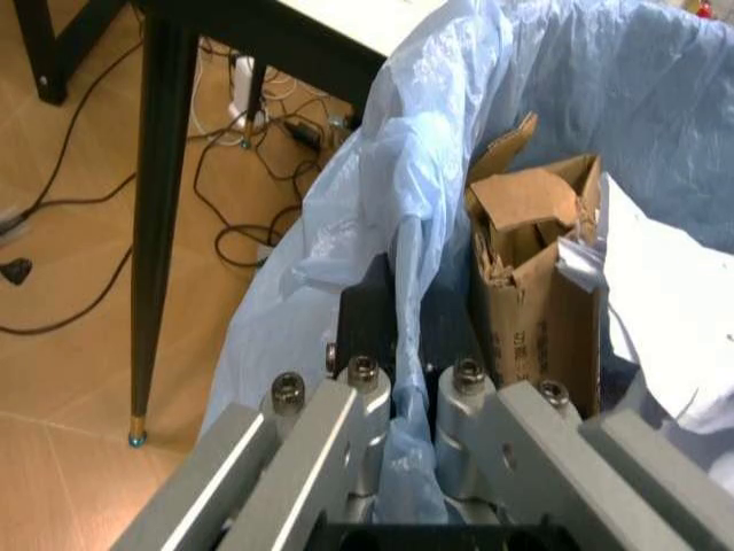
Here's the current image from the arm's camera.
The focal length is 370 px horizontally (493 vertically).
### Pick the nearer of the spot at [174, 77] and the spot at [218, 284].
spot at [174, 77]

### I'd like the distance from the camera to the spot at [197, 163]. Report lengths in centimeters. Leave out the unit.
115.6

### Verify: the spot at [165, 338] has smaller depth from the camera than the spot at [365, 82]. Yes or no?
no

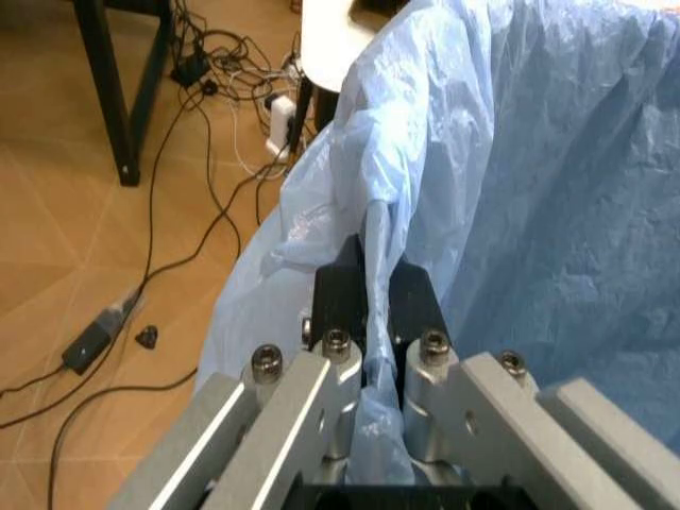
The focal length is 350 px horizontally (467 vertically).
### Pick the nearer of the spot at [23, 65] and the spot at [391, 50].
spot at [391, 50]

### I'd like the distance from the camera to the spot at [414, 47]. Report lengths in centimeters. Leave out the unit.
12.7

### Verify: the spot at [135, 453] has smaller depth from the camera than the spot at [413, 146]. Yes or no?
no

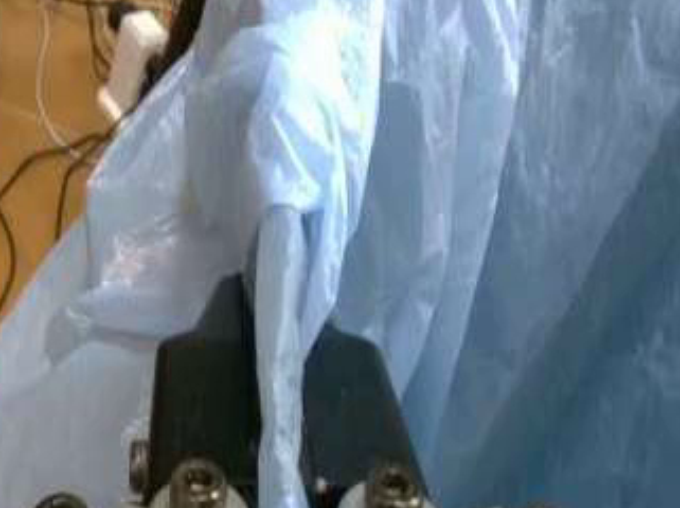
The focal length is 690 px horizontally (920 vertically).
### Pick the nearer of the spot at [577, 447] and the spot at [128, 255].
spot at [128, 255]

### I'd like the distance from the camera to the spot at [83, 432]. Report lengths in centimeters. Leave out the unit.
12.6

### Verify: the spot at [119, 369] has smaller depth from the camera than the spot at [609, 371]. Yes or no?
yes

